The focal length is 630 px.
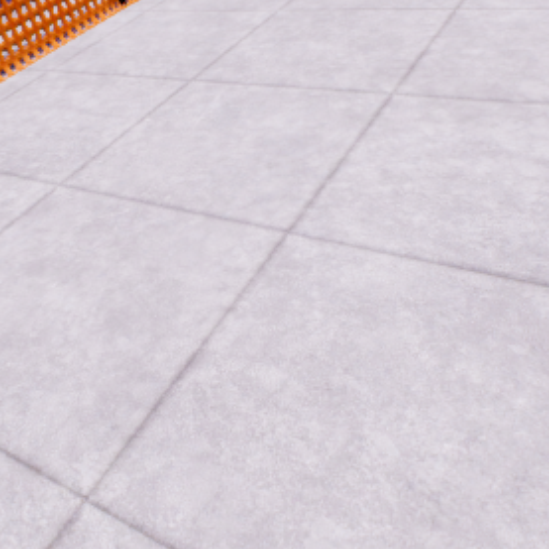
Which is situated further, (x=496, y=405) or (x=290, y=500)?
(x=496, y=405)

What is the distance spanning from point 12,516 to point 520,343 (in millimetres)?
1503

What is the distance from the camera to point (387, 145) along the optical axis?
295cm

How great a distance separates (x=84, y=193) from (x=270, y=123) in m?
1.02

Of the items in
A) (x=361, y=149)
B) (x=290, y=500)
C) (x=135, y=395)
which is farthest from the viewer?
(x=361, y=149)

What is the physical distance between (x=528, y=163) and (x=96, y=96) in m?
2.51

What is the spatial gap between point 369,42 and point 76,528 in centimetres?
327

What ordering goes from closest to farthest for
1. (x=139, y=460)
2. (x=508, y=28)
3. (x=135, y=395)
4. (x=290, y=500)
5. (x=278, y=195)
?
1. (x=290, y=500)
2. (x=139, y=460)
3. (x=135, y=395)
4. (x=278, y=195)
5. (x=508, y=28)

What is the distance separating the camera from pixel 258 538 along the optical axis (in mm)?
1608

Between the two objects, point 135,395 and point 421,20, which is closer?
point 135,395

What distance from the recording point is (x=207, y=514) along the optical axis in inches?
65.3

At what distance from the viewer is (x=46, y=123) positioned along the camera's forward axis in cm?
361

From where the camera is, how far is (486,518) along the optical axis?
5.32 ft

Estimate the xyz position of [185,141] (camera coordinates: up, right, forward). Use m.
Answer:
(0.70, -0.47, 3.21)

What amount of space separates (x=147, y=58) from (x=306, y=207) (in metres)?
2.26

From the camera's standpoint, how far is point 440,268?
7.50 ft

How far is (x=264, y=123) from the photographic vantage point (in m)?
3.26

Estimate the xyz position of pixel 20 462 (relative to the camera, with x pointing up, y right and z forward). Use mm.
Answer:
(-541, -743, 1806)

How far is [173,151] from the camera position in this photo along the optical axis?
10.3 feet

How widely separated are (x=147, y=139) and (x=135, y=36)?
71.6 inches

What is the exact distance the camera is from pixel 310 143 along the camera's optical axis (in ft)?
9.99

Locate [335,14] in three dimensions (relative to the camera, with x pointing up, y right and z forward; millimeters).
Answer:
(1827, 409, 4398)

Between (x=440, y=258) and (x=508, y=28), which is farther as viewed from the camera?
(x=508, y=28)
